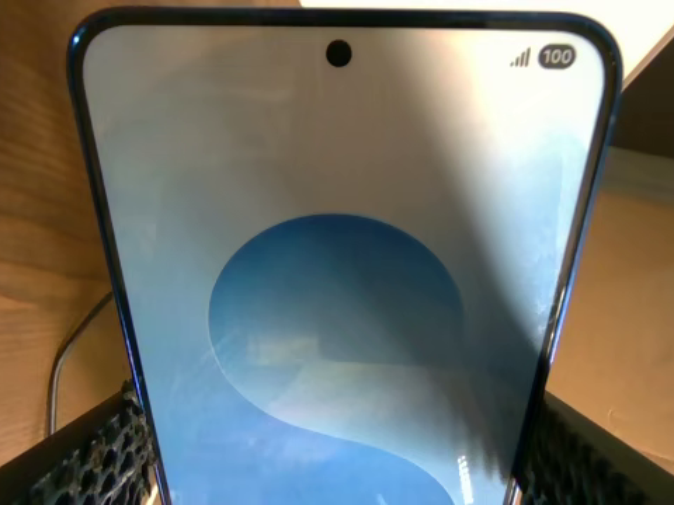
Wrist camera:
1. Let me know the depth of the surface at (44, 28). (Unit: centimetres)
23.0 cm
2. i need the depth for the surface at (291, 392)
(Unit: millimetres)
85 mm
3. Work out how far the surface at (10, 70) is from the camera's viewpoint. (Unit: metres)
0.220 m
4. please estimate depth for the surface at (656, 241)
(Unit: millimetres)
753 mm
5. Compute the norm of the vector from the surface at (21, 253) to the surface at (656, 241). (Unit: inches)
34.2 in
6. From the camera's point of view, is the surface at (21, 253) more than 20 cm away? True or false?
True
